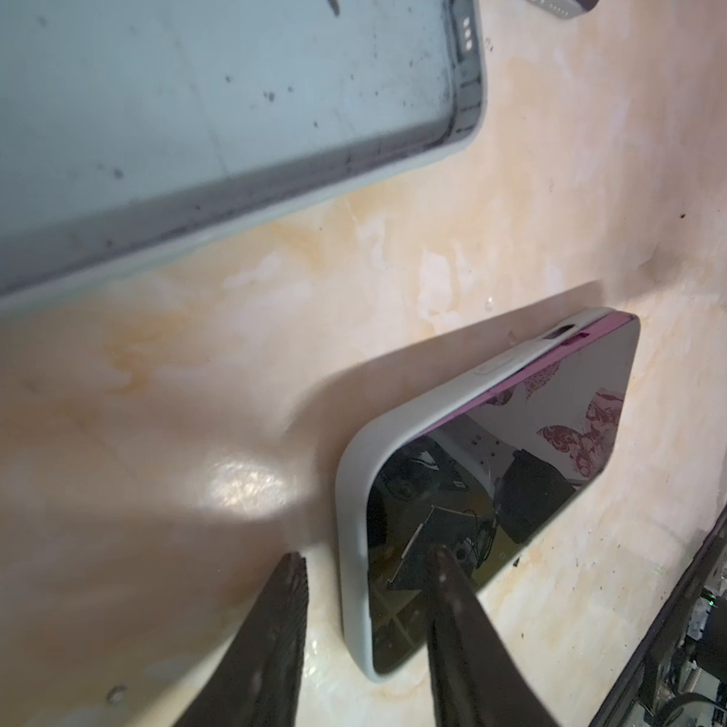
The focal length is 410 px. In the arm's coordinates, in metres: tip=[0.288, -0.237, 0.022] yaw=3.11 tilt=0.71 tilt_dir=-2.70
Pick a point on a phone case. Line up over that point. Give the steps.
Phone case: at (351, 503)
Going straight down, the gripper lands at: (351, 572)
Gap right in the image ≈ -0.001 m
Gap up in the image ≈ 0.016 m
Image right, in the arm's axes = (cos(yaw), sin(yaw)) = (cos(3.11), sin(3.11)) = (-1.000, 0.032)
Image up, in the arm's axes = (-sin(yaw), cos(yaw)) = (-0.032, -1.000)
Move = gap right × image right + gap up × image up = -0.001 × (-1.000, 0.032) + 0.016 × (-0.032, -1.000) = (0.000, -0.016) m
Target = tip + move = (0.288, -0.237) + (0.000, -0.016) = (0.288, -0.253) m
Length of the move = √(0.000² + (-0.016)²) = 0.016 m
Lined up already (within 0.02 m)? 0.016 < 0.02, so yes
